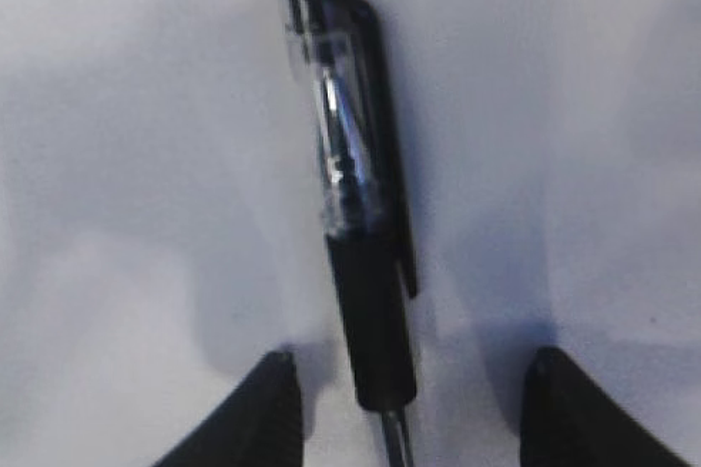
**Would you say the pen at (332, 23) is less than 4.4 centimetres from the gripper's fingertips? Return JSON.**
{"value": false}

